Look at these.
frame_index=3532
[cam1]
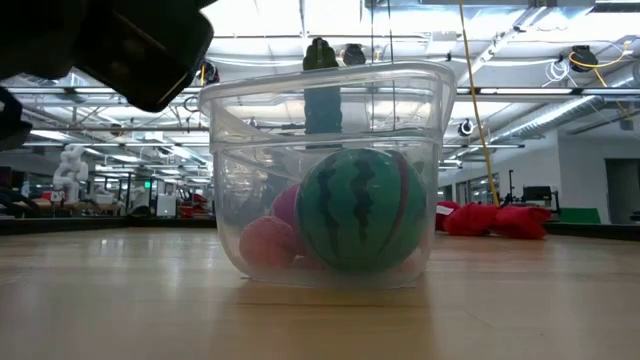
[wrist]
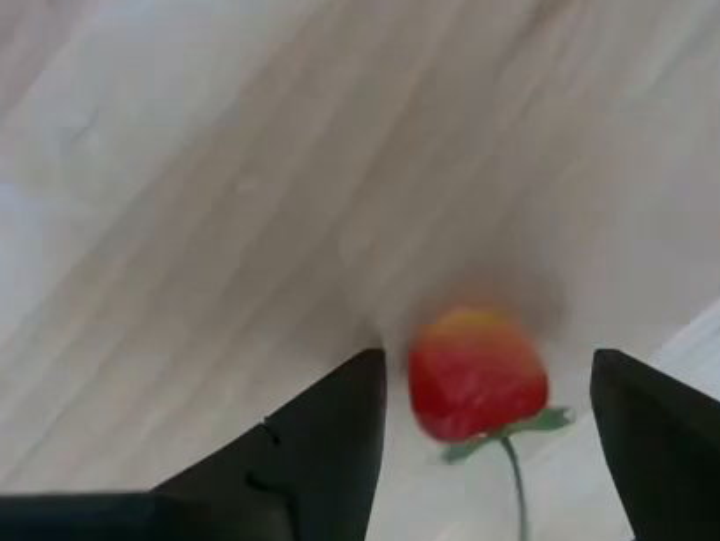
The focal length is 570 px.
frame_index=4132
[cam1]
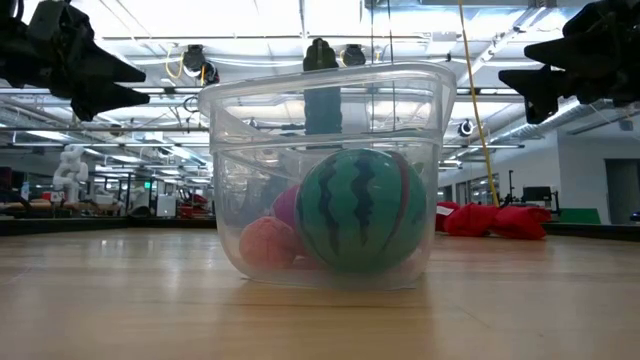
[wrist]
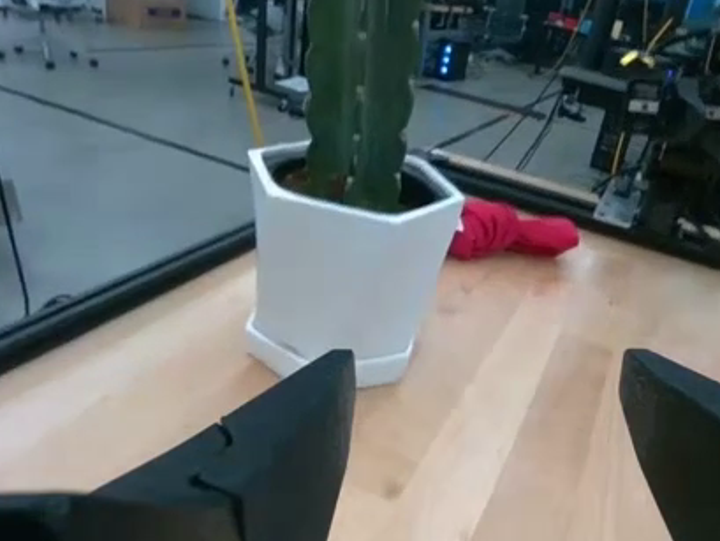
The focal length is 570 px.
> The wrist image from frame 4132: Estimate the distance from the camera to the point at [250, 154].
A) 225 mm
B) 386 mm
B
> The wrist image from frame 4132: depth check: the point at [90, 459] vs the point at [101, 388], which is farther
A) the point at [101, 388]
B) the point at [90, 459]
A
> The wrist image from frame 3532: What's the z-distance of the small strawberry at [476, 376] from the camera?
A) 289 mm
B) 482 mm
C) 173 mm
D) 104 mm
D
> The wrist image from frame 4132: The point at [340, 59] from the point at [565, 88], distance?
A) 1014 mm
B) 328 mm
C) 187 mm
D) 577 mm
A
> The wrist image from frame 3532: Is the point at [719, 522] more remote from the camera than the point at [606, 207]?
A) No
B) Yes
A
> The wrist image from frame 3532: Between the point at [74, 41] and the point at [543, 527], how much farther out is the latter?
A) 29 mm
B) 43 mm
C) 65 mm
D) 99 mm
B
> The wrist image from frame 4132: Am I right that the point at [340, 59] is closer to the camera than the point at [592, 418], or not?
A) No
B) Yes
B
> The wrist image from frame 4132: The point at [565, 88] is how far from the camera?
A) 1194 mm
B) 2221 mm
A
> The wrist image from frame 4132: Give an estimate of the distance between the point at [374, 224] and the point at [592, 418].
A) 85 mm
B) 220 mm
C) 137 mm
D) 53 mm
B
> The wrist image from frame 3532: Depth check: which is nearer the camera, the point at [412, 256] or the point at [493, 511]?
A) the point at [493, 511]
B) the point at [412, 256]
B
